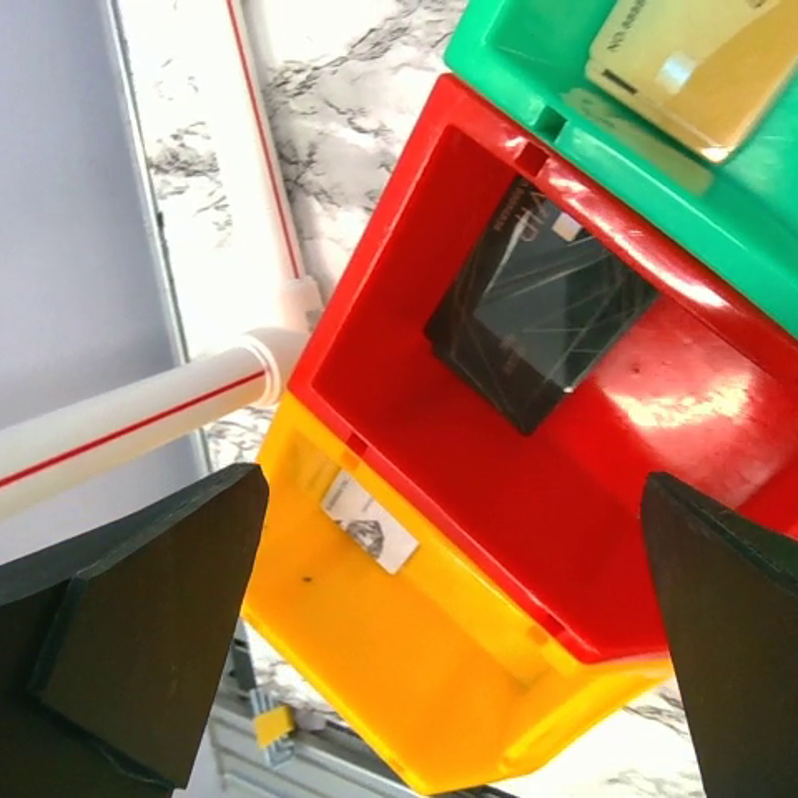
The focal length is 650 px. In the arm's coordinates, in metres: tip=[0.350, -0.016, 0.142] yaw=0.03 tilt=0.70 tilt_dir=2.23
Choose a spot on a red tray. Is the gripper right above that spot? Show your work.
Red tray: pixel (707, 394)
Where the gripper would land: (591, 368)
Error right in the image ≈ 0.041 m
Error up in the image ≈ -0.009 m
Image right, in the arm's axes = (cos(yaw), sin(yaw)) = (cos(0.03), sin(0.03)) = (1.000, 0.030)
Image up, in the arm's axes = (-sin(yaw), cos(yaw)) = (-0.030, 1.000)
Move = error right * image right + error up * image up = 0.041 * (1.000, 0.030) + (-0.009) * (-0.030, 1.000) = (0.041, -0.008) m
New position = tip + move = (0.350, -0.016) + (0.041, -0.008) = (0.391, -0.024) m
Length of the move = sqrt(0.041^2 + (-0.008)^2) = 0.042 m
Lined up (within 0.02 m)? 0.042 >= 0.02, so no
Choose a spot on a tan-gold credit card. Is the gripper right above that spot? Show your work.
Tan-gold credit card: pixel (699, 67)
Where the gripper would land: (591, 368)
Error right in the image ≈ 0.031 m
Error up in the image ≈ 0.099 m
Image right, in the arm's axes = (cos(yaw), sin(yaw)) = (cos(0.03), sin(0.03)) = (1.000, 0.030)
Image up, in the arm's axes = (-sin(yaw), cos(yaw)) = (-0.030, 1.000)
Move = error right * image right + error up * image up = 0.031 * (1.000, 0.030) + 0.099 * (-0.030, 1.000) = (0.028, 0.100) m
New position = tip + move = (0.350, -0.016) + (0.028, 0.100) = (0.378, 0.084) m
Length of the move = sqrt(0.028^2 + 0.100^2) = 0.104 m
Lined up (within 0.02 m)? 0.104 >= 0.02, so no
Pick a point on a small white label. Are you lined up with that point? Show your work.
Small white label: pixel (348, 502)
Where the gripper would land: (591, 368)
Error right in the image ≈ -0.129 m
Error up in the image ≈ -0.090 m
Image right, in the arm's axes = (cos(yaw), sin(yaw)) = (cos(0.03), sin(0.03)) = (1.000, 0.030)
Image up, in the arm's axes = (-sin(yaw), cos(yaw)) = (-0.030, 1.000)
Move = error right * image right + error up * image up = -0.129 * (1.000, 0.030) + (-0.090) * (-0.030, 1.000) = (-0.126, -0.094) m
New position = tip + move = (0.350, -0.016) + (-0.126, -0.094) = (0.224, -0.110) m
Length of the move = sqrt((-0.126)^2 + (-0.094)^2) = 0.157 m
Lined up (within 0.02 m)? 0.157 >= 0.02, so no
